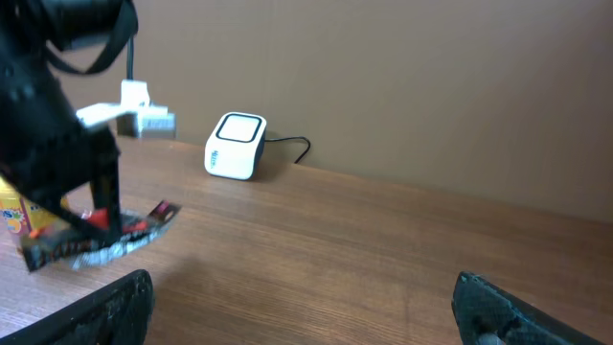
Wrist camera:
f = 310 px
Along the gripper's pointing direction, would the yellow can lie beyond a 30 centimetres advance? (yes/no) No
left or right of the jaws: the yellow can It's left for the yellow can.
